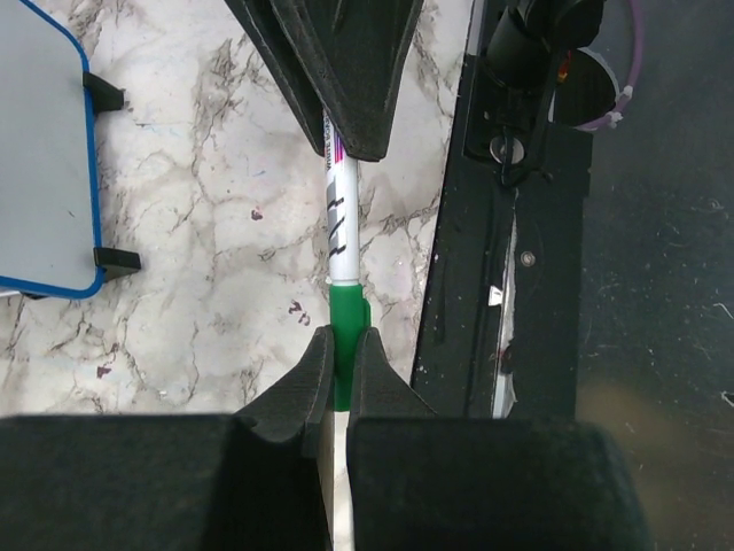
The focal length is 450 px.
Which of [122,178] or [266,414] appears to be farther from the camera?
[122,178]

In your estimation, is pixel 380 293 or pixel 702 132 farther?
pixel 702 132

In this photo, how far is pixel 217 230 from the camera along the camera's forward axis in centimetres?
33.9

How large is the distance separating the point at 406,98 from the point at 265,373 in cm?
26.1

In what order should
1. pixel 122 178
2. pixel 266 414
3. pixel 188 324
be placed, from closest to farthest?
pixel 266 414 < pixel 188 324 < pixel 122 178

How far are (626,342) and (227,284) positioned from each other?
12.23 inches

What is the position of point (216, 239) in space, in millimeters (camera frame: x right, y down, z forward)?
(-116, -31, 337)

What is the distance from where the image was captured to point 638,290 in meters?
0.365

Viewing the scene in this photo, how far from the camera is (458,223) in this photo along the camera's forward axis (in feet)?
1.200

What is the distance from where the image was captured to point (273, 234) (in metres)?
0.343

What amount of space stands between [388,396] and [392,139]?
326 mm

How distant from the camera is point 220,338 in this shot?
31.7cm

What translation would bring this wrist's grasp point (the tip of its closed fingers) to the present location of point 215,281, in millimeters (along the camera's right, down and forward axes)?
(-107, -18, 178)

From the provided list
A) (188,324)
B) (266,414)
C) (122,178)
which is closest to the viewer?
(266,414)

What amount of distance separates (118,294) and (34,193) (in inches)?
3.25

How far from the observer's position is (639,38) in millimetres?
443

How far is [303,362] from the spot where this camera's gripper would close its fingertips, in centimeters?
4.1

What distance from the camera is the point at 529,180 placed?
0.381m

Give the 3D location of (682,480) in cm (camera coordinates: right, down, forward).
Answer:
(22.9, 14.6, 32.7)

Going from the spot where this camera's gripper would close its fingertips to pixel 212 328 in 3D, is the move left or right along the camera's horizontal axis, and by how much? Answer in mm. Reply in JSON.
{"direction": "left", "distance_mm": 105}

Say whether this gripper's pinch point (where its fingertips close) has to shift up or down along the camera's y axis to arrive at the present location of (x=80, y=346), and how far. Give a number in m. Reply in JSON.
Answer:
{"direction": "down", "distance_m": 0.025}

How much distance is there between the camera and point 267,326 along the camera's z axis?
32.3cm

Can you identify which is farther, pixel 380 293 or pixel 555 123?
pixel 555 123

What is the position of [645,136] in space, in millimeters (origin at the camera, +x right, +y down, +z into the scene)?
(252, -133, 409)

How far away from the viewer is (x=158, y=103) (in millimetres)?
362

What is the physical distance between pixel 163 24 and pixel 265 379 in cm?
31.7

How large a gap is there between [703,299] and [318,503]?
419mm
